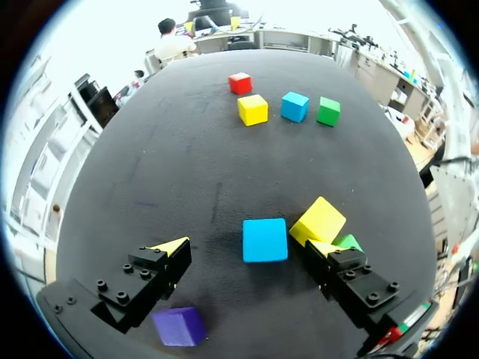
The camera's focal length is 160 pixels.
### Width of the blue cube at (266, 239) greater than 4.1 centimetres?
No.

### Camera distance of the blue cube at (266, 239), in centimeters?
Approximately 10.1 centimetres.

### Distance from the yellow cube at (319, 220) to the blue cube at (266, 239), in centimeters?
Looks like 4.3 centimetres.

